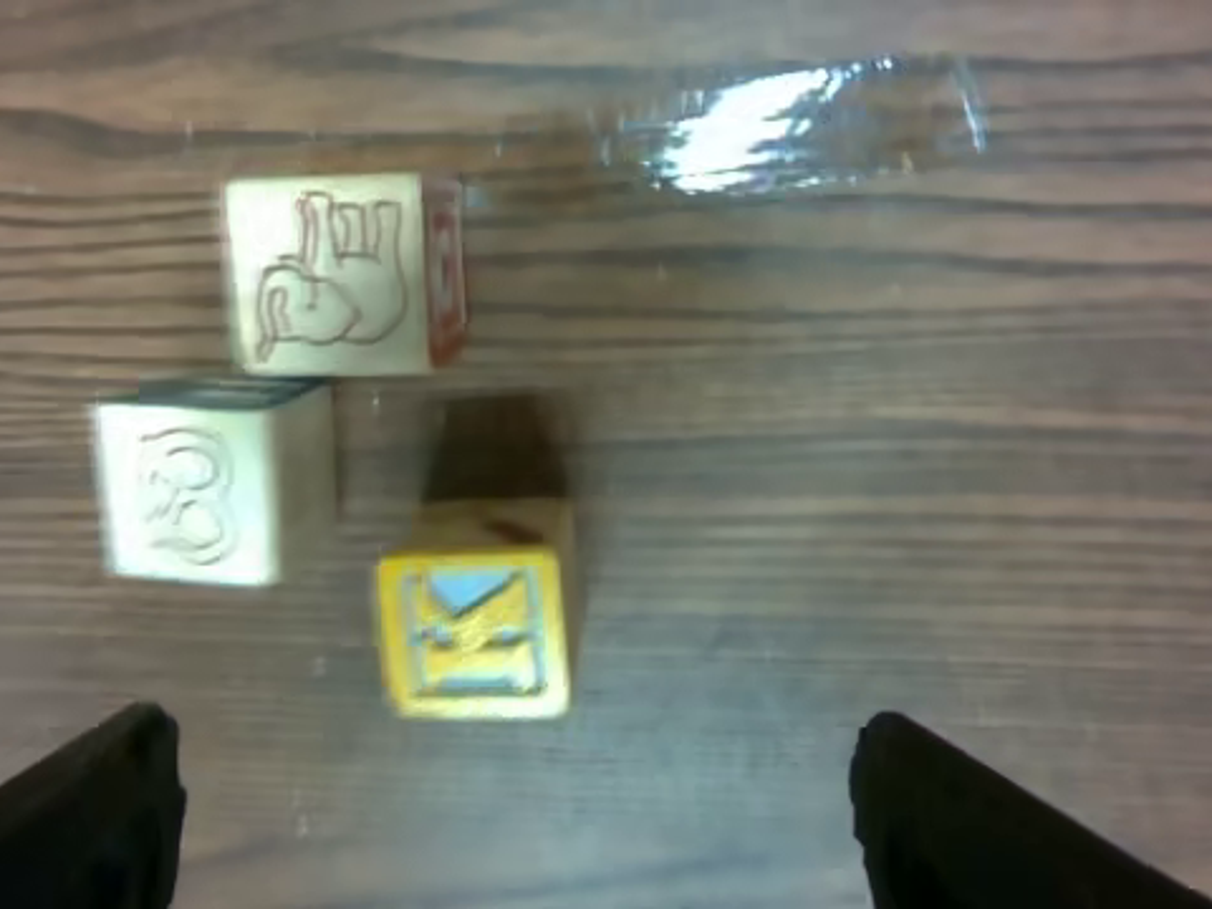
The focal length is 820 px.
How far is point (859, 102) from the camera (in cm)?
13.7
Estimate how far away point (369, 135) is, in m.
0.148
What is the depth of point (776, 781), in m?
0.169
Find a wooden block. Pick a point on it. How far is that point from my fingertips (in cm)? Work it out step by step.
Where the fingertips would meet: pixel (534, 751), depth: about 9.5 cm
Wooden block: pixel (329, 273), depth: about 12.3 cm
Ahead = object depth - fingertip depth = 12.3 - 9.5 = 2.8 cm
Right of the fingertips: about -3.1 cm
Down from the fingertips: about -6.1 cm
Straight-line distance = sqrt(ahead^2 + right^2 + down^2) = sqrt(2.8^2 + (-3.1)^2 + (-6.1)^2) = 7.4 cm
